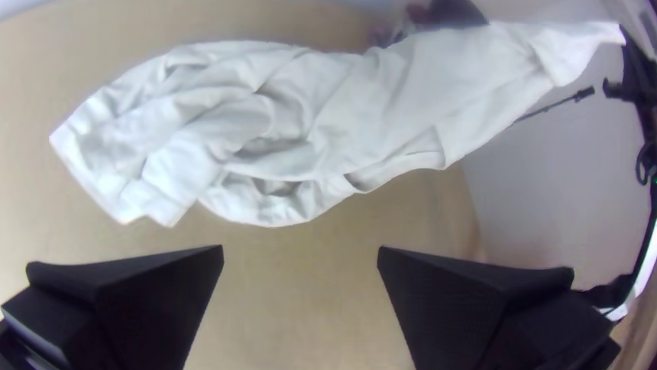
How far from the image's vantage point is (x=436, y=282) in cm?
7.1

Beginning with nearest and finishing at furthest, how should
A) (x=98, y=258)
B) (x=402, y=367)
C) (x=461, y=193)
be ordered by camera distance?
(x=98, y=258)
(x=402, y=367)
(x=461, y=193)

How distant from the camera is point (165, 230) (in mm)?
190

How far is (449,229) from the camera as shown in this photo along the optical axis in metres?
0.513

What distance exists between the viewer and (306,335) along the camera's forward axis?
252 millimetres

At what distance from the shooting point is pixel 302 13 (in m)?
0.384

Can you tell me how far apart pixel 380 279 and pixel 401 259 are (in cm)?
27.4

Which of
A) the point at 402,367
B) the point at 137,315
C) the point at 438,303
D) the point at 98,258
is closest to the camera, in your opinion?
the point at 137,315

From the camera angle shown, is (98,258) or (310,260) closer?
(98,258)

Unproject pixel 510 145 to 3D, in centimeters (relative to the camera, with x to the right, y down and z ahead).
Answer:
(50.6, -10.7, 59.6)

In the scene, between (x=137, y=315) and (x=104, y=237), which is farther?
(x=104, y=237)

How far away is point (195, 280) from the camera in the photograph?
0.255ft

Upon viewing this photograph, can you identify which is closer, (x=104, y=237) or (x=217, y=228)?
(x=104, y=237)

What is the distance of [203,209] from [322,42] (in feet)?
1.081

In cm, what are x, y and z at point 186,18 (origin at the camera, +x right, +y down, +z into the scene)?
(-17.0, -20.9, 24.4)

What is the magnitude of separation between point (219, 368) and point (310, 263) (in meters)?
0.148

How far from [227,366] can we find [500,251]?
742mm

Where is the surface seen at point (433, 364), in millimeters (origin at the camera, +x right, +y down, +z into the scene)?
(36, 57, 66)

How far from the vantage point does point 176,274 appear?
66 millimetres

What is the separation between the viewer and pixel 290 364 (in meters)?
0.230

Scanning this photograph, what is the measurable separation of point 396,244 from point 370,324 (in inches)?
4.91

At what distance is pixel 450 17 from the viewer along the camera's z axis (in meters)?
0.413

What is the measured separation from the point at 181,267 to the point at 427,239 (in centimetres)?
44.4
